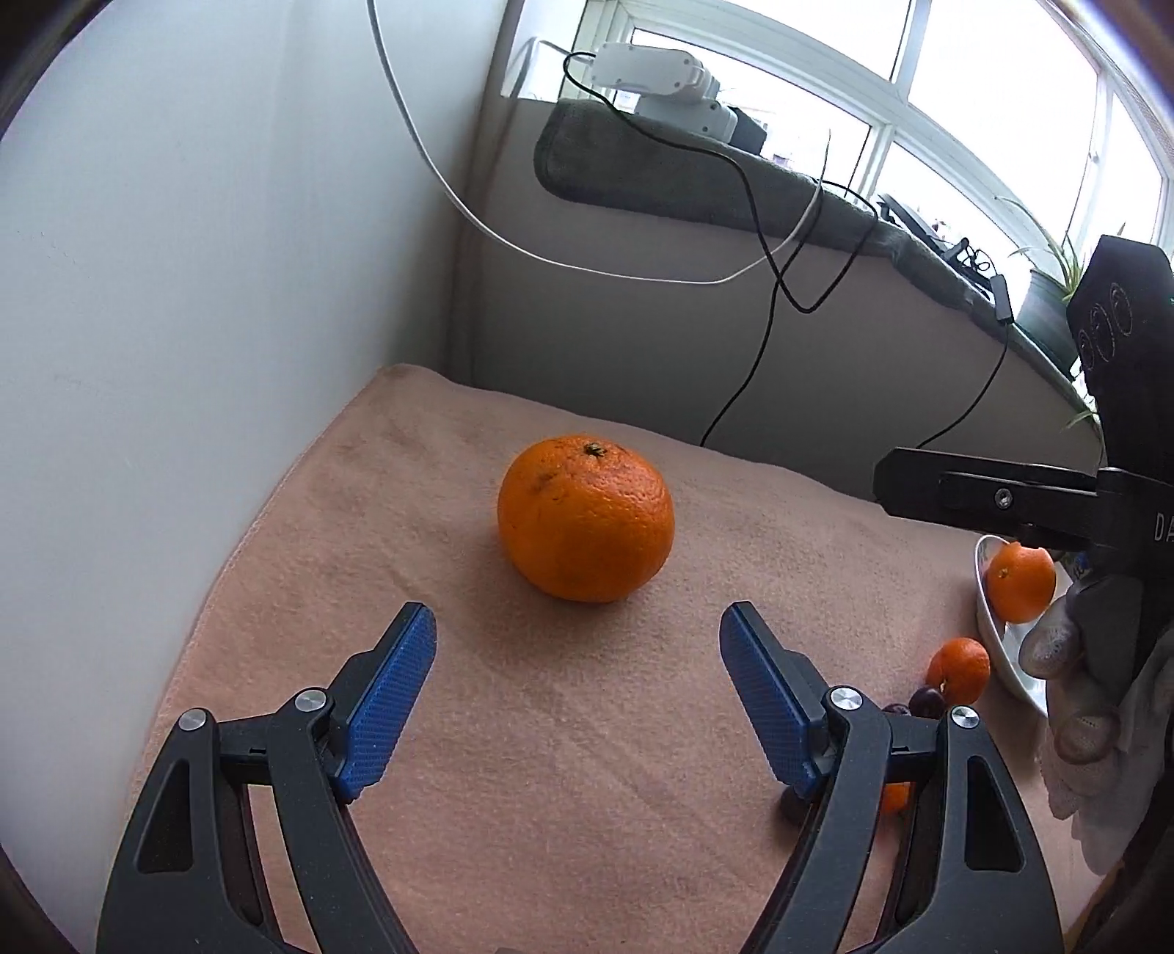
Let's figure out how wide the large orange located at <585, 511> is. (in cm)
About 7.0 centimeters
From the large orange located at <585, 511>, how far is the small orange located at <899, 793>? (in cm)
About 18.8 centimeters
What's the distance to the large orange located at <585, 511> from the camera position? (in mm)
About 160 millimeters
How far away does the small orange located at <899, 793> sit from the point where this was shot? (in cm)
About 12.3 centimeters
